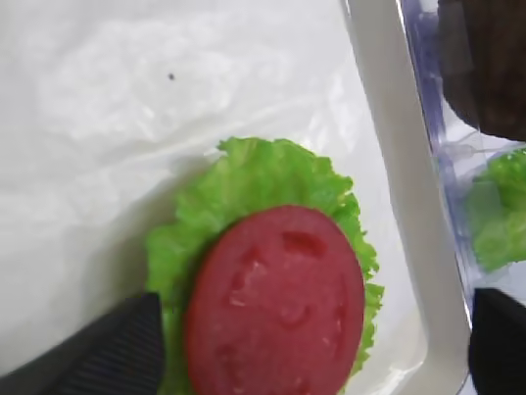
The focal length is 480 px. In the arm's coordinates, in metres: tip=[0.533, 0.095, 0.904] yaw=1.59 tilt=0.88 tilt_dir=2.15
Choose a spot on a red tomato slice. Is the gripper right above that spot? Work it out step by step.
Red tomato slice: at (272, 328)
Spot straight below the gripper: (209, 305)
Error right in the image ≈ 0.026 m
Error up in the image ≈ -0.010 m
Image right, in the arm's axes = (cos(yaw), sin(yaw)) = (cos(1.59), sin(1.59)) = (-0.019, 1.000)
Image up, in the arm's axes = (-sin(yaw), cos(yaw)) = (-1.000, -0.019)
Move = error right × image right + error up × image up = 0.026 × (-0.019, 1.000) + (-0.010) × (-1.000, -0.019) = (0.010, 0.026) m
Goal = tip + move = (0.533, 0.095) + (0.010, 0.026) = (0.543, 0.121) m
Length of the move = √(0.010² + 0.026²) = 0.028 m
Lined up (within 0.02 m)? 0.028 ≥ 0.02, so no
